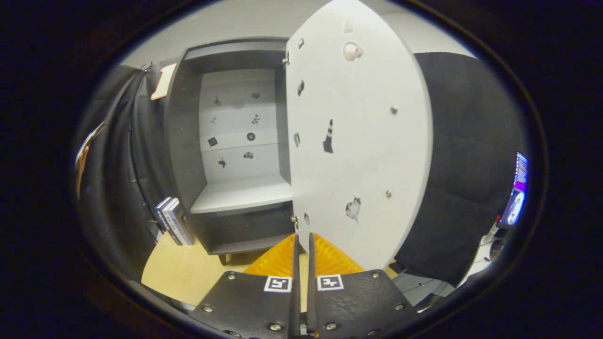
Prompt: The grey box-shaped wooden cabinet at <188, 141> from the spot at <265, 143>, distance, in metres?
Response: 0.328 metres

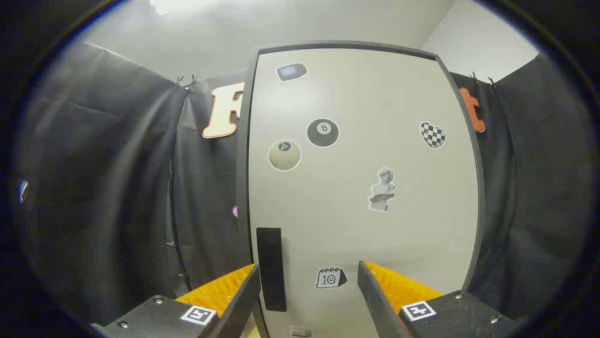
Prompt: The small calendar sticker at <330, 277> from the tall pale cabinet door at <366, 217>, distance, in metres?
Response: 0.098 metres

